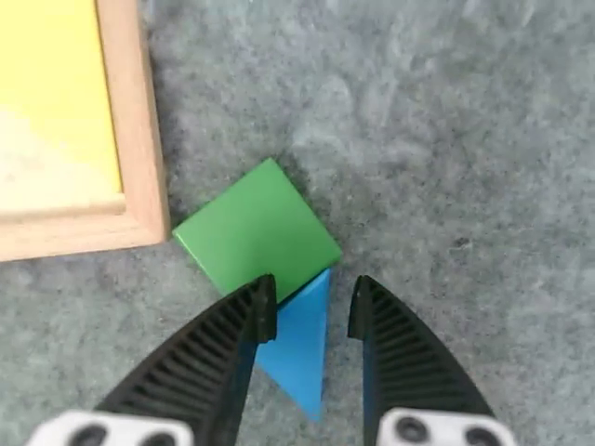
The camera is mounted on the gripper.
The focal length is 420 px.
How far does pixel (557, 176) lie from the point of view of this shot? Tell me briefly.
Answer: Estimated at 133 mm.
How far from the camera would you say pixel (412, 32) is? Tell me briefly.
Answer: Depth: 125 mm.
Can you tell if pixel (438, 282) is closer to the camera than pixel (92, 30)? (Y/N)
Answer: N
What's the camera's distance to pixel (285, 140)? Tell me briefly.
Answer: About 126 mm from the camera.
